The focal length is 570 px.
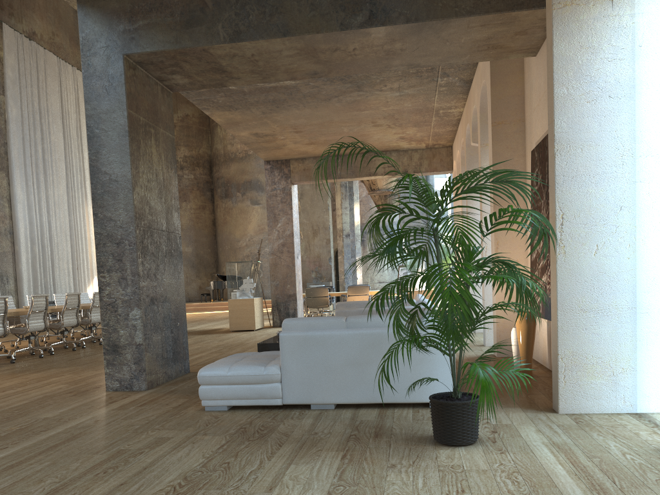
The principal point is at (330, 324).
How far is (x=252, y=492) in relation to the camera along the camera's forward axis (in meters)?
2.74

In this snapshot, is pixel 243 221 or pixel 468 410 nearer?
pixel 468 410

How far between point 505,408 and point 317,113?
699 cm

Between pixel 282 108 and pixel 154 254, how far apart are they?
14.6 ft

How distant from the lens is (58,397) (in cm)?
552

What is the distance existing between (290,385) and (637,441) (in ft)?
7.92

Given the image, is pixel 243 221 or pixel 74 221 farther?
pixel 243 221

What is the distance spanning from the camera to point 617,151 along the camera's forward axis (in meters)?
3.80

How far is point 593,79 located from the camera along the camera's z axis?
3.78 metres

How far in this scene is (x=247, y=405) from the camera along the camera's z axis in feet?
14.9

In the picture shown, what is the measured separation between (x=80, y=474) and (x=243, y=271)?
3791 cm

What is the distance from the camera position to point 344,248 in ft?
62.4

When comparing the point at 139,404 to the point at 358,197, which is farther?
the point at 358,197

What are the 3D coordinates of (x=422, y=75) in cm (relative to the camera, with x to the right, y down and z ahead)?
(131, -351, 799)

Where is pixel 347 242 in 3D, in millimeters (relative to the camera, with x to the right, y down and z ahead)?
(576, -2766, 19089)

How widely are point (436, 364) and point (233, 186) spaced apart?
2438 centimetres

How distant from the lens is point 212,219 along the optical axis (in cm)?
2883

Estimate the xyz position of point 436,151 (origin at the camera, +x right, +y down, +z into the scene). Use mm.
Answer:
(2354, -3817, 12501)

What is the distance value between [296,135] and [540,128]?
6032 mm

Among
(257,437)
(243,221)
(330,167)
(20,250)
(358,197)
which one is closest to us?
(257,437)

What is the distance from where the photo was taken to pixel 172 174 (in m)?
6.46

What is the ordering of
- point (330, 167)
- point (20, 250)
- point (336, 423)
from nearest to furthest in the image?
point (336, 423), point (330, 167), point (20, 250)

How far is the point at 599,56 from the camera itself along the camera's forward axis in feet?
12.4
